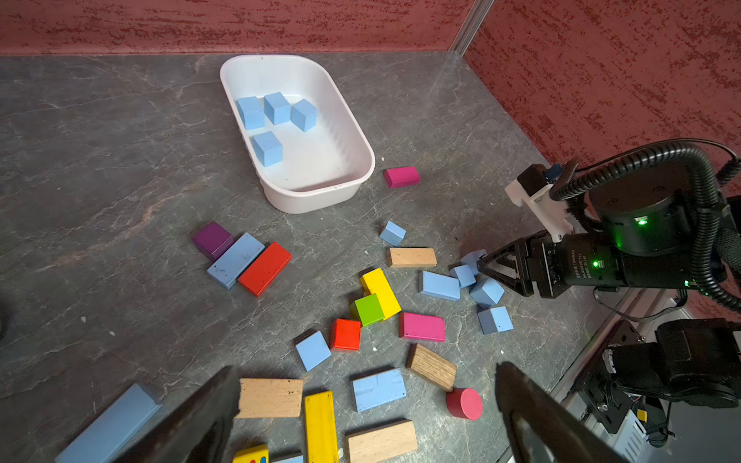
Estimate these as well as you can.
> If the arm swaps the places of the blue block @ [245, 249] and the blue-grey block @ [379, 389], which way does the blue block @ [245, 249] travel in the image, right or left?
Right
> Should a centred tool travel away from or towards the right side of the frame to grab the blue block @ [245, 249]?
Away from
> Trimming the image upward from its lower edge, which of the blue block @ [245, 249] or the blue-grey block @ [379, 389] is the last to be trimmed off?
The blue block
